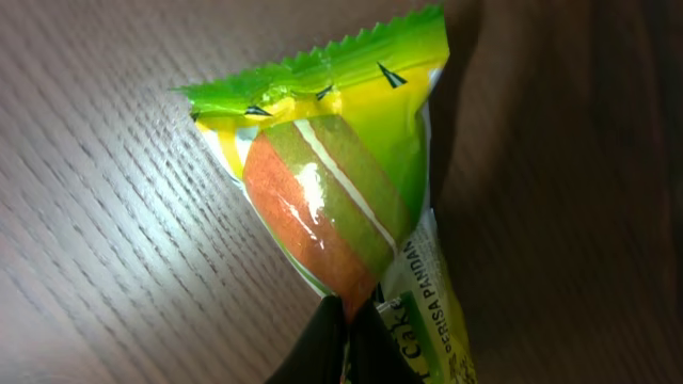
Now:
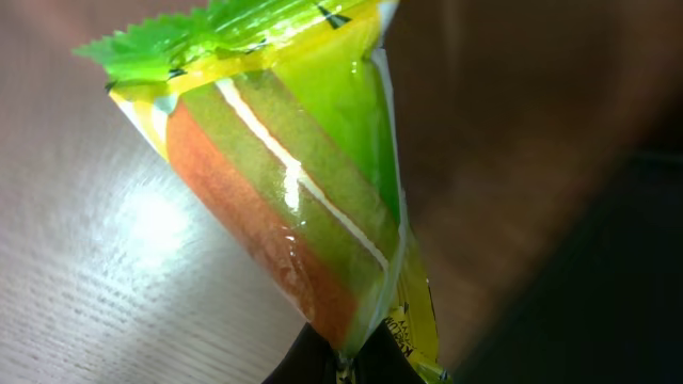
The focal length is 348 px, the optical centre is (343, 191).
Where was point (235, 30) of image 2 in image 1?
moved
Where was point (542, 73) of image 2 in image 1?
out of view
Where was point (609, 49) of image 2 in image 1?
out of view
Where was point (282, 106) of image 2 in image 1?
moved
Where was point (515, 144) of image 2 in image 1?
out of view
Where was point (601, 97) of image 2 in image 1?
out of view
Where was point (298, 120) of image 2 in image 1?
moved
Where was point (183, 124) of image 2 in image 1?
moved
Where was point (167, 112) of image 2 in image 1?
moved
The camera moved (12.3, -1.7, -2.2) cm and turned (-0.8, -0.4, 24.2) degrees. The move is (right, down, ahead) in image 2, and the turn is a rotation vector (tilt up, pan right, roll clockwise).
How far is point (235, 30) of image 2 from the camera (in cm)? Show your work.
Match in image 1: it moved, so can't triangulate
Depth by eye ≈ 10.5 cm
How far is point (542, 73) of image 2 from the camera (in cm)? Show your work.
Match in image 1: out of view, so can't triangulate
Depth by eye ≈ 12.9 cm
